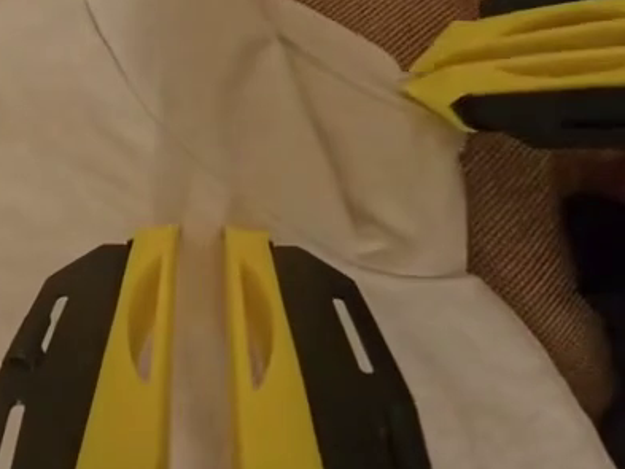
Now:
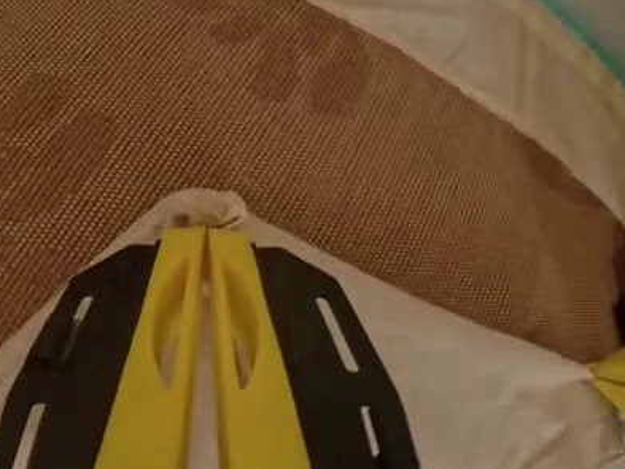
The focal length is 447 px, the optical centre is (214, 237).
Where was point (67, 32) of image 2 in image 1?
out of view
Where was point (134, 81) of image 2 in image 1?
out of view
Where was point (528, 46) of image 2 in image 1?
out of view
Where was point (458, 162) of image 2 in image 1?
out of view
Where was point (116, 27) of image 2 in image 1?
out of view
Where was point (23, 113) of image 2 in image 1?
out of view
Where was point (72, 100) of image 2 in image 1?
out of view
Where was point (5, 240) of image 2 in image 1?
out of view
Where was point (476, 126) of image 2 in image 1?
out of view
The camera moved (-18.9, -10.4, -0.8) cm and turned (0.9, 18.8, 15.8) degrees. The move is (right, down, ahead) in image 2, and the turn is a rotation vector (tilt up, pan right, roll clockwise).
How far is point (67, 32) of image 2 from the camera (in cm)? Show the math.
Match in image 1: out of view, so can't triangulate
Depth ≈ 21.5 cm
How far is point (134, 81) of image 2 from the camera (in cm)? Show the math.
Match in image 1: out of view, so can't triangulate
Depth ≈ 21.7 cm
